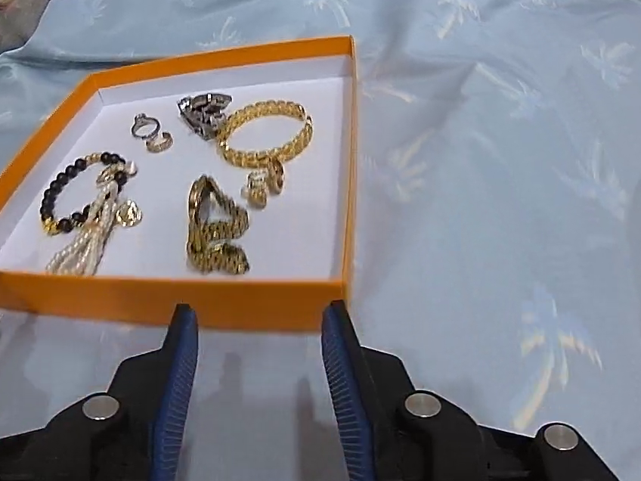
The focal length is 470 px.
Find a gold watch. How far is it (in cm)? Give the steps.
Pixel: (215, 236)
Endpoints: (188, 224), (249, 224)
Size in the image = 249 − 188 = 61 px
Physical size ≈ 2.8 cm
Distance = focal length × physical size ÷ size in the image = 470 × 2.8 ÷ 61 = 21.6 cm
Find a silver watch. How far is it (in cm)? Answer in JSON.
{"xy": [203, 111], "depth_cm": 27.9}
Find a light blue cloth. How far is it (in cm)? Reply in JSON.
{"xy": [596, 187], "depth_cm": 18.8}
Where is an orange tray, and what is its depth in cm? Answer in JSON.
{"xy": [135, 296], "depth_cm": 17.6}
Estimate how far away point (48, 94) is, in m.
0.39
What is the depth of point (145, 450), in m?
0.07
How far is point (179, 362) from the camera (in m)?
0.10
